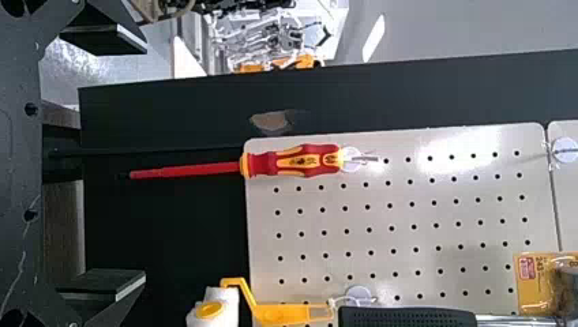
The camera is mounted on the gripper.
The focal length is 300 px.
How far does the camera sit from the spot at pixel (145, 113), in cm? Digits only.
44.8
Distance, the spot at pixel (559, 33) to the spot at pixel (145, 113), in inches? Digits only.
112.9
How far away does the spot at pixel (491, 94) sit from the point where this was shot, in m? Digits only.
0.427
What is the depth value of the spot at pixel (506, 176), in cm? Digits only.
39.3
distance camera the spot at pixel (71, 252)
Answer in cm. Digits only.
45.2
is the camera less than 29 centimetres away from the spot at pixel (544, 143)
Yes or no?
No.
